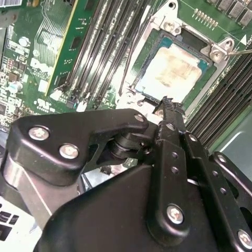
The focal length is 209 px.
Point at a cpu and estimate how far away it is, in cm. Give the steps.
Pixel: (170, 73)
Edges: (157, 98), (186, 51)
Size in the image = sqrt((186 - 157)**2 + (98 - 51)**2) = 55 px
Physical size ~ 4.8 cm
Distance from the camera = focal length * physical size / size in the image = 209 * 4.8 / 55 = 18.2 cm
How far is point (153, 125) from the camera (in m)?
0.127
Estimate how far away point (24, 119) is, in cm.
7.1
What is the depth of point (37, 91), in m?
0.196
